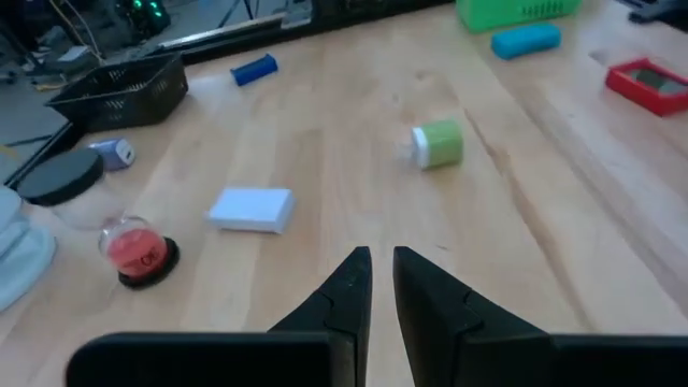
closer to the fingers: the red sand timer near (137, 253) or the white block near (251, 210)
Answer:
The white block.
